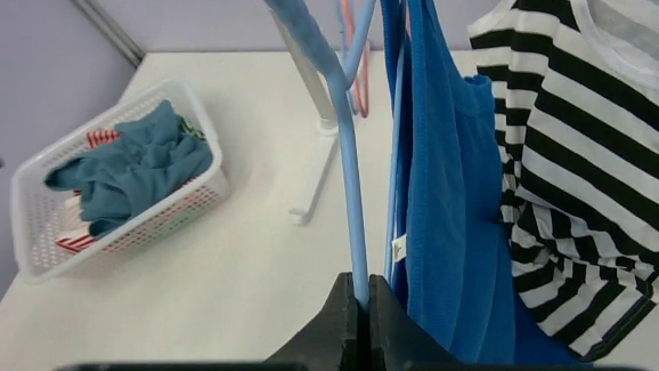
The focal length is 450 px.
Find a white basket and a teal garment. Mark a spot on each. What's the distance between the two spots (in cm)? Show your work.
White basket: pixel (37, 206), depth ≈ 73.8 cm
Teal garment: pixel (125, 176), depth ≈ 65.8 cm
Offset in the image plane ≈ 19.8 cm
Depth offset = 73.8 − 65.8 = 8.0 cm
Distance = √(offset in the image plane² + depth offset²) = √(19.8² + 8.0²) = 21.4 cm
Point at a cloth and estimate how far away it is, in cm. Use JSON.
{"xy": [613, 145], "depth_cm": 43.2}
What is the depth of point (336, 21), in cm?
78.9
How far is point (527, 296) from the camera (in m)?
0.532
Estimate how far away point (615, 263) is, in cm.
51.9
